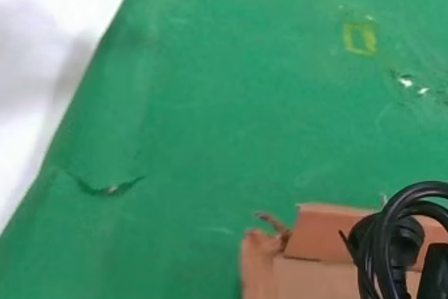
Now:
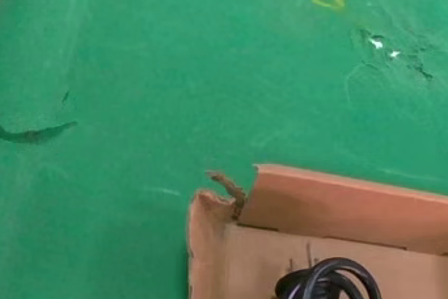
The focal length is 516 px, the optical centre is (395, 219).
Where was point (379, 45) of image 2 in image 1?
[408, 83]
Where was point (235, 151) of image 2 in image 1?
[280, 191]
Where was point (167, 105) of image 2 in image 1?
[220, 155]
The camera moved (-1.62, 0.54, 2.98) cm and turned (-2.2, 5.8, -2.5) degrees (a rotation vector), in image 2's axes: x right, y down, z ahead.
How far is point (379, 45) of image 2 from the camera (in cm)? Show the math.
In image 1: (408, 83)
Lens distortion: small
Corrected for the turn = (408, 83) rotated by (2.2, -5.8, 2.5) degrees = (362, 61)
Shift in x = 362 − 379 = -17 px
Pixels from centre = 362 − 395 = -33 px
Depth = (focal length × move right − pixels from centre × move ahead) ÷ shift = (516 × (-1.62) − (-33) × 2.98) ÷ (-17) = (-835.92 − (-98.34)) ÷ (-17) = -737.58 ÷ (-17) = 43.4 cm
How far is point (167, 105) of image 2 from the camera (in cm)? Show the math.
In image 1: (220, 155)
Lens distortion: small
Corrected for the turn = (220, 155) rotated by (2.2, -5.8, 2.5) degrees = (162, 123)
Shift in y = 123 − 105 = 18 px
Pixels from centre = 123 − 219 = -96 px
Depth = (focal length × move down − pixels from centre × move ahead) ÷ shift = (516 × 0.54 − (-96) × 2.98) ÷ 18 = (278.64 − (-286.08)) ÷ 18 = 564.72 ÷ 18 = 31.4 cm
